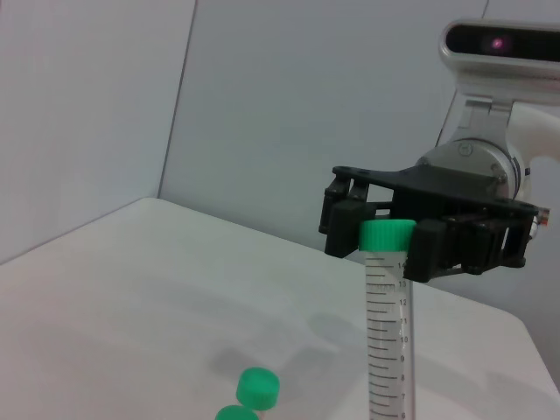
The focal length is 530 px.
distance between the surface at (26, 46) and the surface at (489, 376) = 22 inches.
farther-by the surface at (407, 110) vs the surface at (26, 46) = 12 inches.
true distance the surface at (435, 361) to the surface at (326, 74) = 16 inches.
